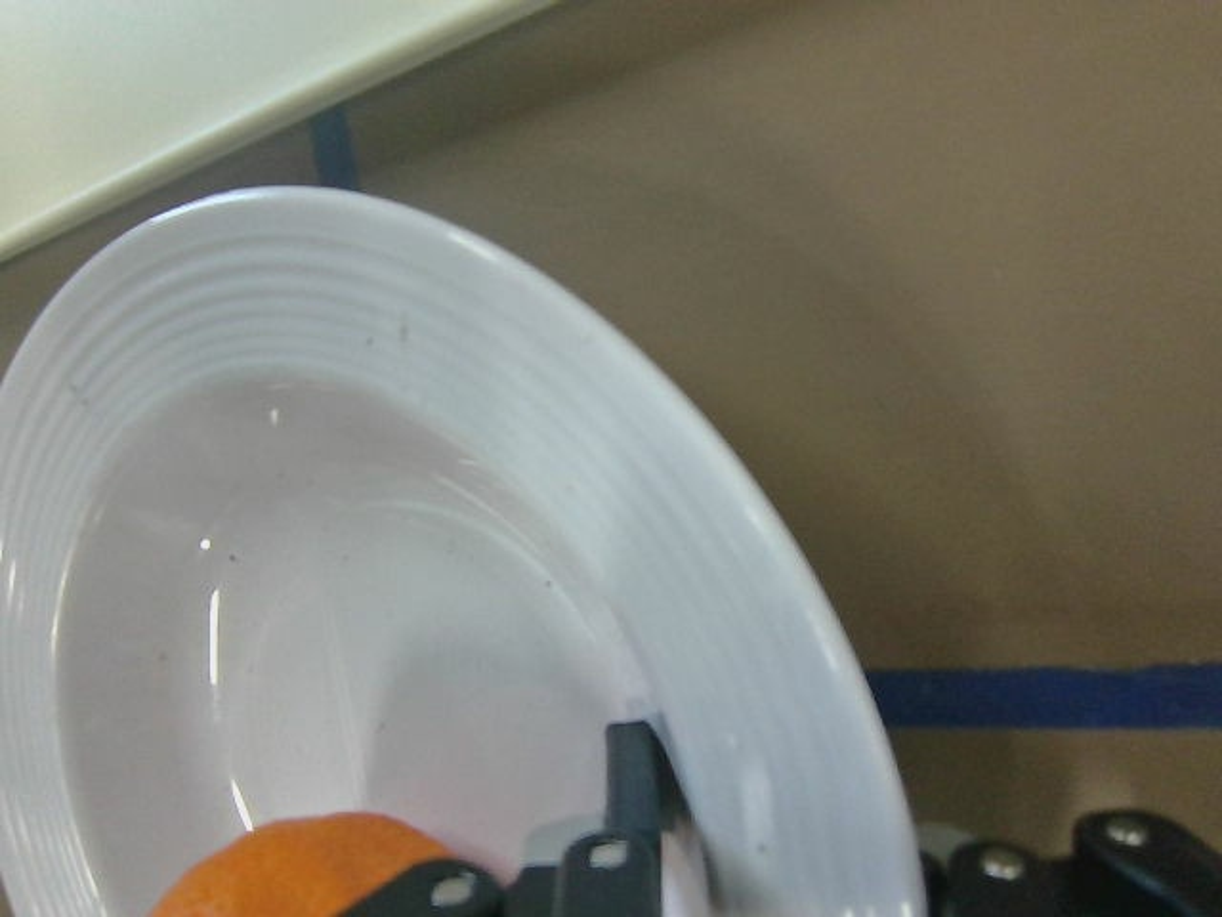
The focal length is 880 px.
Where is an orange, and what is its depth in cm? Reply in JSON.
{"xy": [302, 868], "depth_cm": 15.7}
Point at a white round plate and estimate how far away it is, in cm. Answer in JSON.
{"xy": [367, 526], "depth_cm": 17.6}
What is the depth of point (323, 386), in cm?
14.7
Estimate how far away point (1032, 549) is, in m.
0.13
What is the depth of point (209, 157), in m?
0.19
